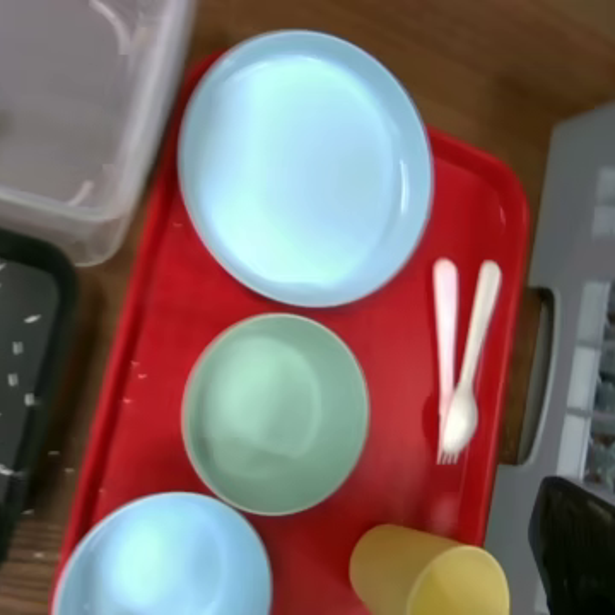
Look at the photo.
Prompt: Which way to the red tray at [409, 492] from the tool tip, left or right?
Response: Right.

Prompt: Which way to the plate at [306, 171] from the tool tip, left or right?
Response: Right.

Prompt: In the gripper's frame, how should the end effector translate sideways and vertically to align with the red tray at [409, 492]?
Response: Right 0.106 meters, then down 0.234 meters.

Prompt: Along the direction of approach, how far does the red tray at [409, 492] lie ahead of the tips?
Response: About 0.241 meters.

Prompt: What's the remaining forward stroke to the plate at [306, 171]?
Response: About 0.325 meters.

